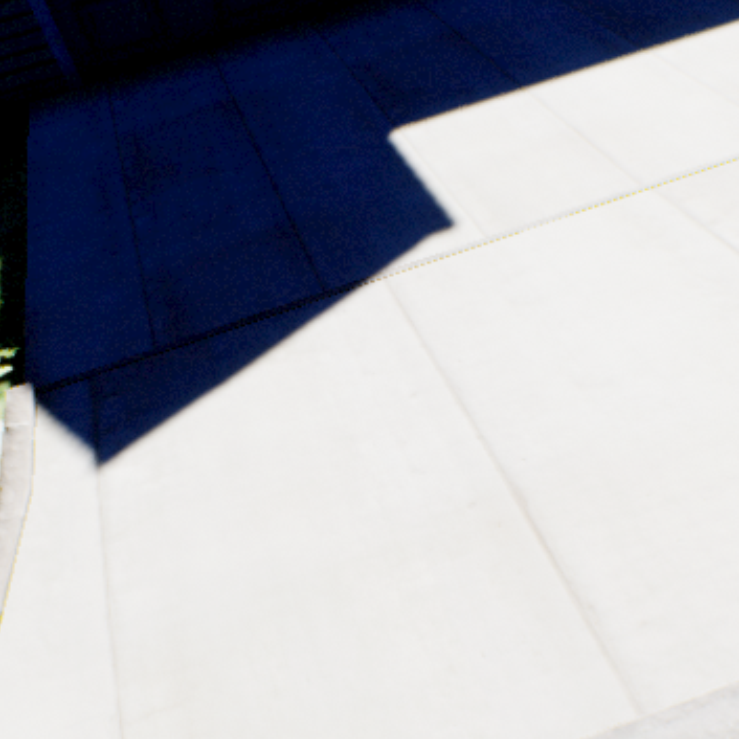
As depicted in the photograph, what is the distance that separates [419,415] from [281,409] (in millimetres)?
850

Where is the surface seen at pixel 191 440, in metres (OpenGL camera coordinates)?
(-1.07, -0.44, -3.98)

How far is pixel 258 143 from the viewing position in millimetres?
6442

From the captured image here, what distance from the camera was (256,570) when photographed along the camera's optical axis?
3319 millimetres

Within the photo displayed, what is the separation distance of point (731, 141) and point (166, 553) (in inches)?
201

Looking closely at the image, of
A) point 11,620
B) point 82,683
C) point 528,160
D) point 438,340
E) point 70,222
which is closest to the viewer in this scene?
point 82,683

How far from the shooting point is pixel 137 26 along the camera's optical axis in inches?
307

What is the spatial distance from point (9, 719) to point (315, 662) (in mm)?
1452

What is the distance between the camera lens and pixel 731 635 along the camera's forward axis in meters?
2.84

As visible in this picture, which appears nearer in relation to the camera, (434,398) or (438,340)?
(434,398)

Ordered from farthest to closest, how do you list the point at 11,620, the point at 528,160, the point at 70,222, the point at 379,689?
the point at 70,222, the point at 528,160, the point at 11,620, the point at 379,689

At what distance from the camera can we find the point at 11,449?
4074mm

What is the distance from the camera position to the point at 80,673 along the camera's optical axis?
3.08 m

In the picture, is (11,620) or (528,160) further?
(528,160)

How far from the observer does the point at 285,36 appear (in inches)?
319

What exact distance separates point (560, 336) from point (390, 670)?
88.7 inches

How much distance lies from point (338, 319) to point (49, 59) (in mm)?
5527

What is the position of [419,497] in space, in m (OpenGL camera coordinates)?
(0.26, -0.68, -3.48)

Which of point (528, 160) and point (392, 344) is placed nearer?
point (392, 344)

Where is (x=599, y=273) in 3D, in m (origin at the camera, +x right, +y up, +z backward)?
(1.52, 0.62, -4.52)

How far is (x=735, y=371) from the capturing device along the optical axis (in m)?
3.75

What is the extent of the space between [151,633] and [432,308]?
8.59 ft

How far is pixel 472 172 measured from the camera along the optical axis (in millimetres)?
5592
